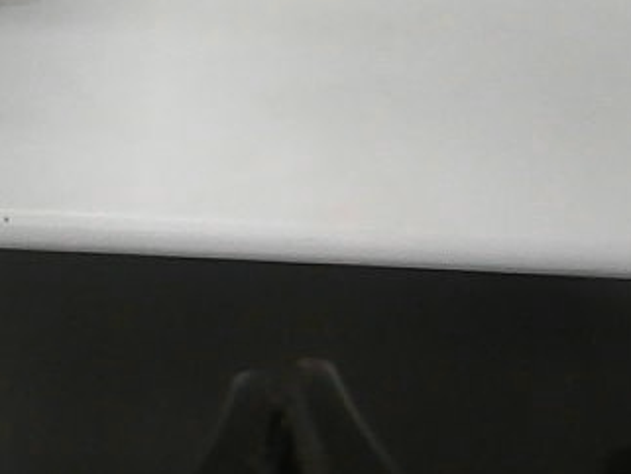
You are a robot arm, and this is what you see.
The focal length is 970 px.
Q: Estimate the camera's range to pixel column 164, row 429.
[A] 107 centimetres
[B] 59 centimetres
A: A
Q: How far is it from pixel column 164, row 429 over to pixel column 374, row 128?
[A] 52 centimetres
[B] 75 centimetres
A: B
Q: What's the range from the camera to pixel column 612, row 22?
[A] 19 centimetres
[B] 41 centimetres
A: B
Q: What margin of depth does pixel column 16, row 299 have over pixel column 111, row 162?
[A] 49 centimetres
[B] 73 centimetres
A: B
Q: Let me know the depth of pixel column 547, row 264.
[A] 20 centimetres
[B] 37 centimetres
A: B
Q: Need depth of pixel column 374, row 128 from the camera.
[A] 60 centimetres
[B] 95 centimetres
[C] 38 centimetres
[D] 24 centimetres
A: C
Q: Check whether the distance from the camera to pixel column 260, row 327 exceeds 200 centimetres.
[A] Yes
[B] No
A: B
Q: Measure how far pixel column 16, row 299 and pixel column 260, row 327 are from each other.
[A] 28 centimetres
[B] 49 centimetres
A: A
